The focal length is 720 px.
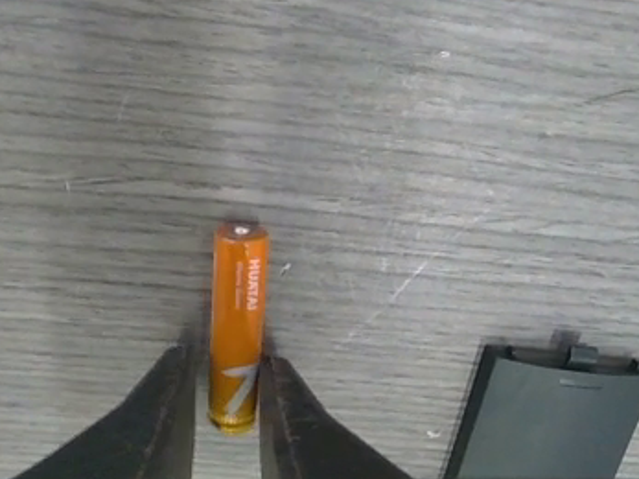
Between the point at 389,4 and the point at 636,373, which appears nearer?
the point at 389,4

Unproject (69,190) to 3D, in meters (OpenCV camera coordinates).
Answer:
(-0.047, -0.009, 0.132)

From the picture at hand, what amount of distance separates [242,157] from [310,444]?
0.200ft

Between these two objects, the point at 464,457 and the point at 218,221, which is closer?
the point at 218,221

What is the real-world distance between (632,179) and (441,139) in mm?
41

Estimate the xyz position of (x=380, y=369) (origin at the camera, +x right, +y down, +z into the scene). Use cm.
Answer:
(1.3, 2.8, 15.6)

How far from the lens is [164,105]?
0.130m

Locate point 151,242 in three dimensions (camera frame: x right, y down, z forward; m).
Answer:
(-0.033, 0.001, 0.138)

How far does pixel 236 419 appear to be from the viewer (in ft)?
0.484

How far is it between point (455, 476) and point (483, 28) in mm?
97

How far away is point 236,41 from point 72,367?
0.073 m

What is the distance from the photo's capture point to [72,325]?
14.1 centimetres

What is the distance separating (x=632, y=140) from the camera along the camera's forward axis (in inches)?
5.82

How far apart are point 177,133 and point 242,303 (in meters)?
0.034

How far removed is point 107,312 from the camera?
141mm

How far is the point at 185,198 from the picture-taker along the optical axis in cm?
13.6

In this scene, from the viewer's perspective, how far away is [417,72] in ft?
0.446

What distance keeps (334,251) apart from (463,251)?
0.026 meters

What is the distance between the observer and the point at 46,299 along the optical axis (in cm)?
13.8

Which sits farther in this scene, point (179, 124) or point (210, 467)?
point (210, 467)

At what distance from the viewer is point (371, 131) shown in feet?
0.454
